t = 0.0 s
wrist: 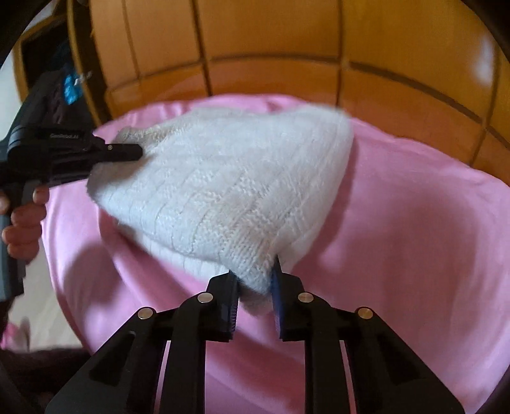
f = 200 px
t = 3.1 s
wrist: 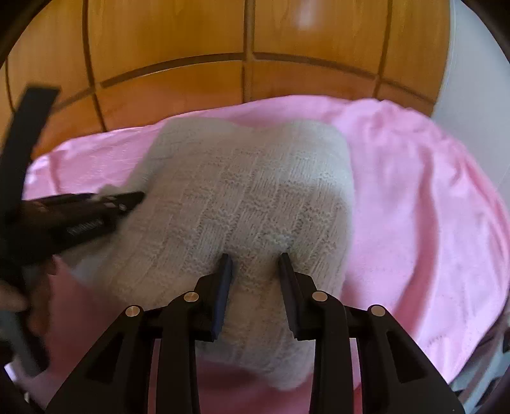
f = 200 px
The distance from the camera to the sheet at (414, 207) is 21.7 centimeters.
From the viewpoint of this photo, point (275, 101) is 37.8 centimeters away.
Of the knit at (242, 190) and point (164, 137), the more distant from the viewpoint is point (164, 137).
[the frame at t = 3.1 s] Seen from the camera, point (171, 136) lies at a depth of 18.3 centimeters.
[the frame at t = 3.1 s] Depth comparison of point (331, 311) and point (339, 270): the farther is point (339, 270).
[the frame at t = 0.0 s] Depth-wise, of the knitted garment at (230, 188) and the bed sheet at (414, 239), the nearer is the knitted garment.
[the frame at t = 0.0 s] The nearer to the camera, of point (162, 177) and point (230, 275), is point (230, 275).
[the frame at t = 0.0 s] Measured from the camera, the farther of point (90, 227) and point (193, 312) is point (90, 227).
